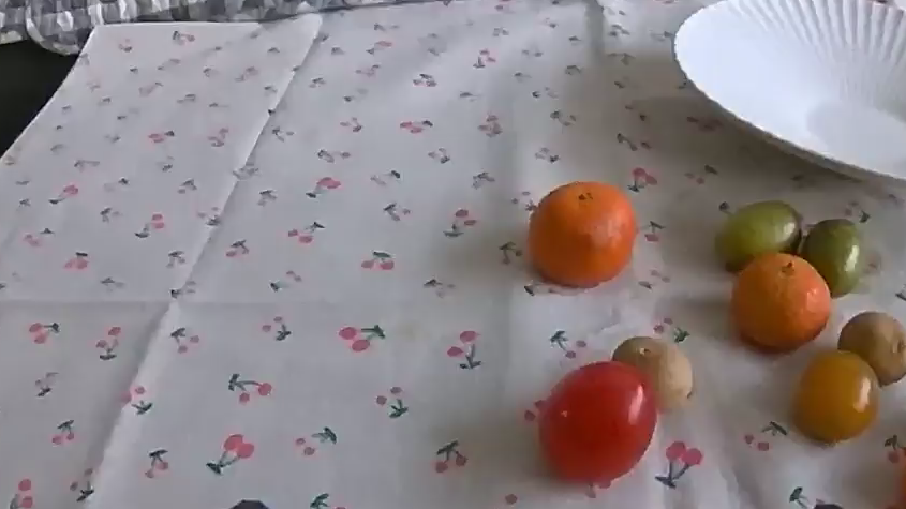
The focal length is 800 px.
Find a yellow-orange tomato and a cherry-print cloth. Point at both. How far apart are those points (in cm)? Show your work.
Yellow-orange tomato: pixel (837, 393), depth ≈ 24.9 cm
Cherry-print cloth: pixel (337, 354), depth ≈ 29.5 cm
Difference in the image plane ≈ 17.5 cm
Depth difference = 29.5 − 24.9 = 4.6 cm
Distance = √(difference in the image plane² + depth difference²) = √(17.5² + 4.6²) = 18.1 cm
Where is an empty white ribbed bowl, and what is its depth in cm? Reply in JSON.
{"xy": [873, 91], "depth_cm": 42.1}
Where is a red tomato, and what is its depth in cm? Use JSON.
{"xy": [596, 423], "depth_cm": 23.7}
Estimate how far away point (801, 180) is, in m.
0.368
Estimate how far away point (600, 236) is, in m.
0.301
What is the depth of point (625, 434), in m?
0.237
